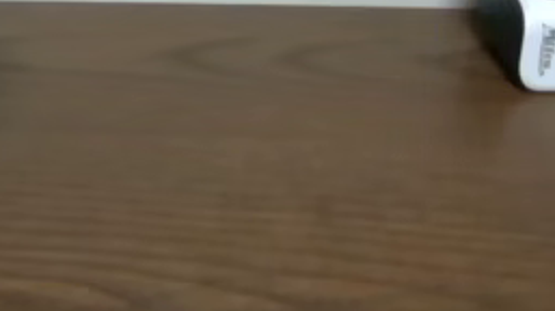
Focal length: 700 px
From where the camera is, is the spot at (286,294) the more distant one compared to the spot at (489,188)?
no

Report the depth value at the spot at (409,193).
0.406 metres, roughly.

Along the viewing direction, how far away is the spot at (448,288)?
The spot at (448,288) sits about 0.347 metres away.

